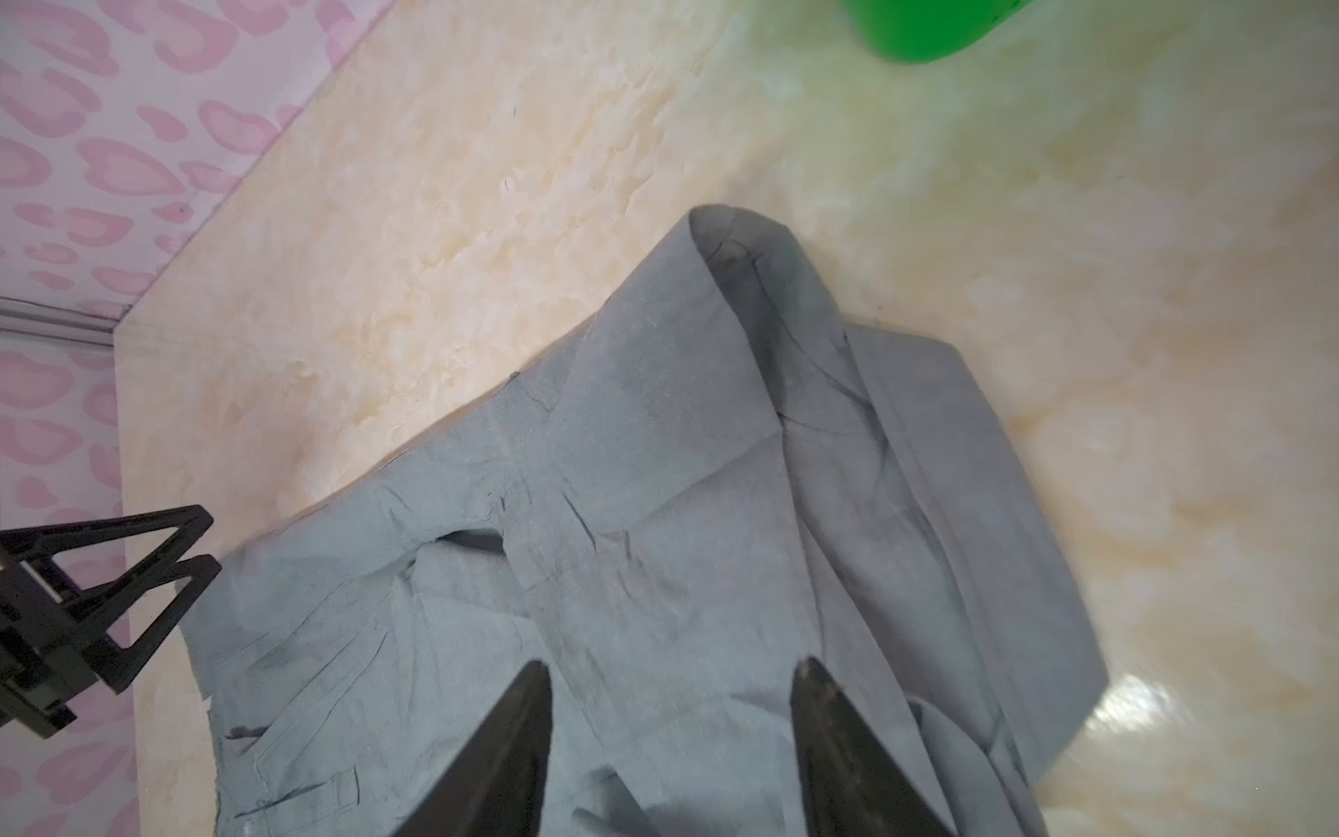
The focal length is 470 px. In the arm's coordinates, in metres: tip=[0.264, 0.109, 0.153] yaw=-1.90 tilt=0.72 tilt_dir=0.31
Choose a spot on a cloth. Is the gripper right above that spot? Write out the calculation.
Cloth: pixel (736, 492)
Going straight down, the gripper lands at: (784, 574)
Gap right in the picture ≈ -0.021 m
Gap up in the picture ≈ 0.031 m
Picture right, in the arm's axes = (cos(yaw), sin(yaw)) = (cos(-1.90), sin(-1.90)) = (-0.323, -0.946)
Picture up, in the arm's axes = (-sin(yaw), cos(yaw)) = (0.946, -0.323)
Move = gap right × picture right + gap up × picture up = -0.021 × (-0.323, -0.946) + 0.031 × (0.946, -0.323) = (0.036, 0.010) m
Goal = tip + move = (0.264, 0.109) + (0.036, 0.010) = (0.300, 0.119) m
Length of the move = √(0.036² + 0.010²) = 0.037 m
Lined up (within 0.02 m)? 0.037 ≥ 0.02, so no
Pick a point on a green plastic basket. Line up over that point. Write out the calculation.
Green plastic basket: pixel (913, 30)
Going straight down, the gripper lands at: (784, 574)
Gap right in the picture ≈ 0.057 m
Gap up in the picture ≈ 0.211 m
Picture right, in the arm's axes = (cos(yaw), sin(yaw)) = (cos(-1.90), sin(-1.90)) = (-0.323, -0.946)
Picture up, in the arm's axes = (-sin(yaw), cos(yaw)) = (0.946, -0.323)
Move = gap right × picture right + gap up × picture up = 0.057 × (-0.323, -0.946) + 0.211 × (0.946, -0.323) = (0.181, -0.122) m
Goal = tip + move = (0.264, 0.109) + (0.181, -0.122) = (0.445, -0.013) m
Length of the move = √(0.181² + (-0.122)²) = 0.218 m
Lined up before the move (within 0.02 m)? 0.218 ≥ 0.02, so no
